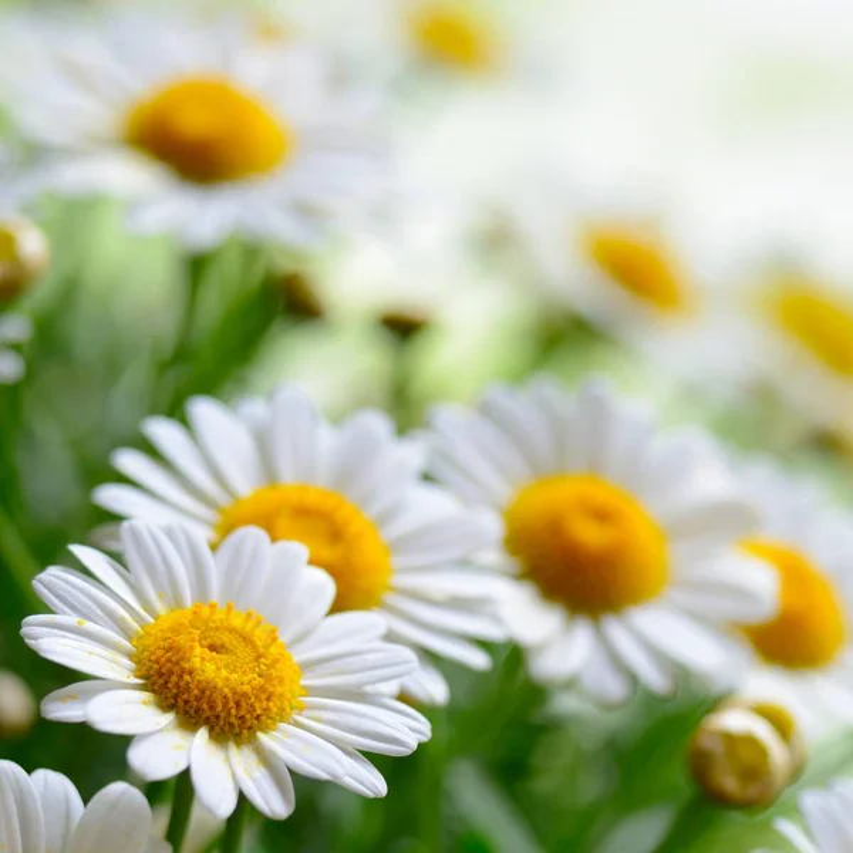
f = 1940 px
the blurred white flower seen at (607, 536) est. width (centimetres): 3.7
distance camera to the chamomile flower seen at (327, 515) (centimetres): 17.2
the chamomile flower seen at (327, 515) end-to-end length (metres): 0.037
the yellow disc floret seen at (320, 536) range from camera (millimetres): 169
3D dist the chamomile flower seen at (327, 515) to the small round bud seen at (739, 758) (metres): 0.042
